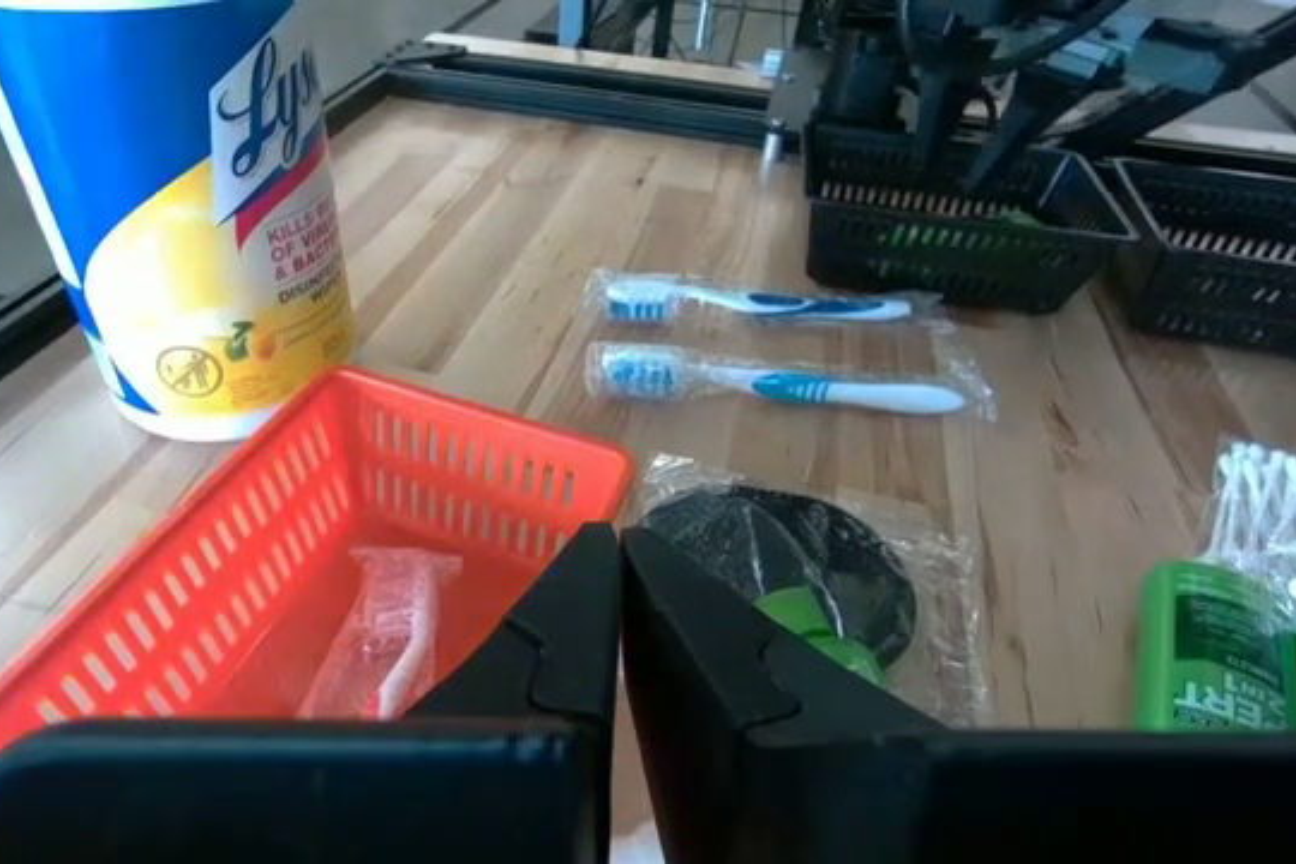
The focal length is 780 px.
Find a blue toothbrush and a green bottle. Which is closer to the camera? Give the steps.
Blue toothbrush: at (639, 370), depth ≈ 34.7 cm
Green bottle: at (1220, 685), depth ≈ 22.1 cm
Compare the depths: 22.1 < 34.7
Answer: green bottle
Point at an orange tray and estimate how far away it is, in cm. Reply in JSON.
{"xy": [382, 466], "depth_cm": 27.6}
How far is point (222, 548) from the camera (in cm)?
23.0
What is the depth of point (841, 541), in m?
0.272
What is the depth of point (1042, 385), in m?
0.363
